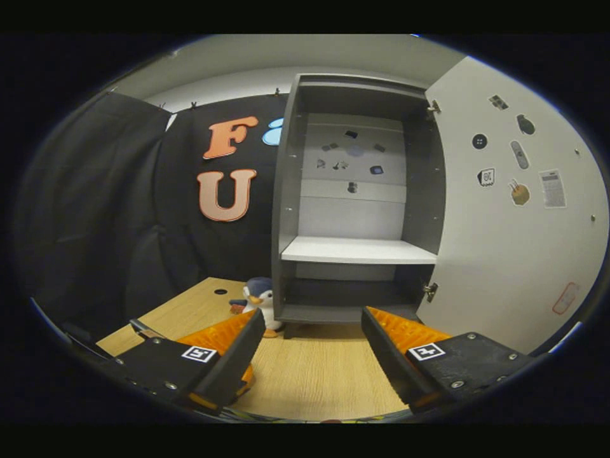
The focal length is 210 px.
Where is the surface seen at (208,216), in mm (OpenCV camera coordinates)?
(-460, -69, 882)

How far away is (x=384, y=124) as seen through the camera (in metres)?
0.678

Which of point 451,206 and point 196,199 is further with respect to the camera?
point 196,199

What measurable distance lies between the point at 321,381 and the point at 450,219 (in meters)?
0.486

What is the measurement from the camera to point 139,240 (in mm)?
782

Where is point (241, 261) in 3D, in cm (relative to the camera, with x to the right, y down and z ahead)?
(-30.1, 17.3, 90.5)

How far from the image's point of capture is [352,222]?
0.737 m

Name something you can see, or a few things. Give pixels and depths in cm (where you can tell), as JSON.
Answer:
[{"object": "cabinet", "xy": [356, 252], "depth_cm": 50.2}, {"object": "door", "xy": [513, 241]}, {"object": "penguin plush", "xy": [257, 295]}]

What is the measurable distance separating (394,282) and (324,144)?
2.238 ft

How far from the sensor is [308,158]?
0.720m

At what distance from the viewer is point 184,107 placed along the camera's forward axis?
849 mm

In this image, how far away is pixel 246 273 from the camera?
2.991 feet

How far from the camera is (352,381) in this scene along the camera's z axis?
0.306 metres

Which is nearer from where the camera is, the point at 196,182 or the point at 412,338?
the point at 412,338

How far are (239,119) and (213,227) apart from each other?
0.610 metres

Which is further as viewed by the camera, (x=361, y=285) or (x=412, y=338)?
(x=361, y=285)

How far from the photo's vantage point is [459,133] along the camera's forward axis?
0.947ft

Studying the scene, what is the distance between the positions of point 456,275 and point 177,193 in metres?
1.142
